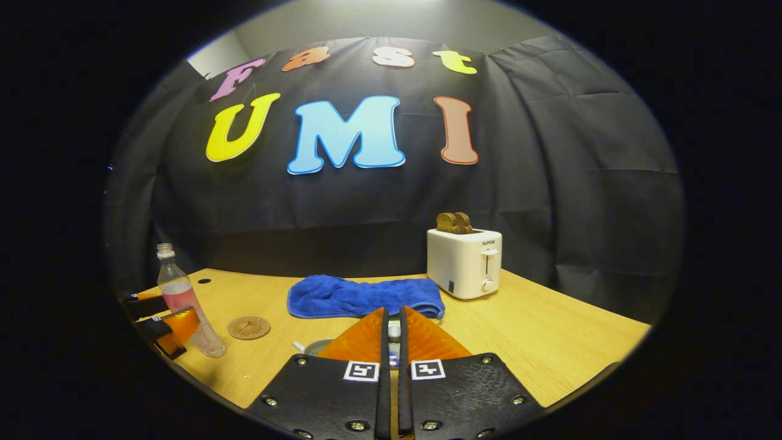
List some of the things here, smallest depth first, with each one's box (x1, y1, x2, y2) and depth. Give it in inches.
white toaster: [427, 229, 502, 299], 14.8 in
blue towel: [287, 275, 445, 318], 15.3 in
blue letter M: [288, 96, 405, 175], 22.4 in

